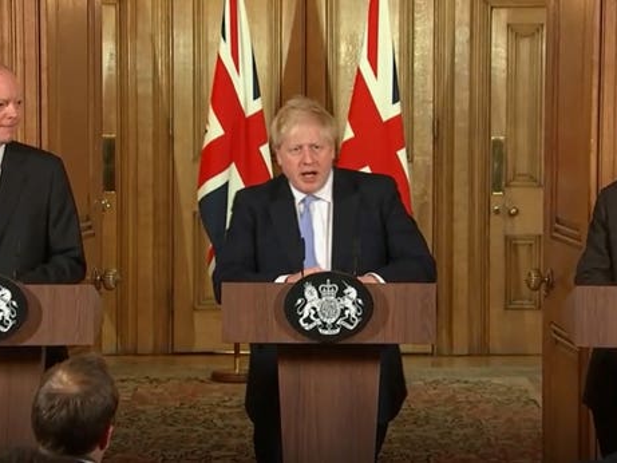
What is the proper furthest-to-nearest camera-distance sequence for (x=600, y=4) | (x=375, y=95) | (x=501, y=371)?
(x=501, y=371), (x=375, y=95), (x=600, y=4)

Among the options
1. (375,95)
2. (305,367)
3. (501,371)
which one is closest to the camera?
(305,367)

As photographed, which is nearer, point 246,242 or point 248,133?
point 246,242

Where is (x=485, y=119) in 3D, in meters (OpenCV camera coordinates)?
(1.06, -0.67, 9.12)

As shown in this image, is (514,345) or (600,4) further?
(514,345)

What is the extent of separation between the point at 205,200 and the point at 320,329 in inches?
159

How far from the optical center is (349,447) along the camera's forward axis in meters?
4.02

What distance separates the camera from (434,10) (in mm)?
9039

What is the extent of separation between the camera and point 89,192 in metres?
5.77

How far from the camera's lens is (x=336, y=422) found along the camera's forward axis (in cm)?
402

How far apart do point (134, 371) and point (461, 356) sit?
2.00m

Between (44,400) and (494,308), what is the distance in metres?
6.69

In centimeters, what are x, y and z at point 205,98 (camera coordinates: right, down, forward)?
(-61, -79, 904)

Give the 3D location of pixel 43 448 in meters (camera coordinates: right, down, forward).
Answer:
(-0.47, 0.39, 2.70)

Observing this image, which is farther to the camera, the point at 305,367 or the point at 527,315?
the point at 527,315

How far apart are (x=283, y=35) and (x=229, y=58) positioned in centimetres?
123

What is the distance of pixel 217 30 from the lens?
9016 millimetres

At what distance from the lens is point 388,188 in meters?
4.44

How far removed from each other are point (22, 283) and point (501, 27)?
5661mm

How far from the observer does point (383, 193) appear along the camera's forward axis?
4410mm

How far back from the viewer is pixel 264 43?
354 inches

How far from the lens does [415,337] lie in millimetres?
3771

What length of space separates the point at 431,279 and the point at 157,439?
115 inches
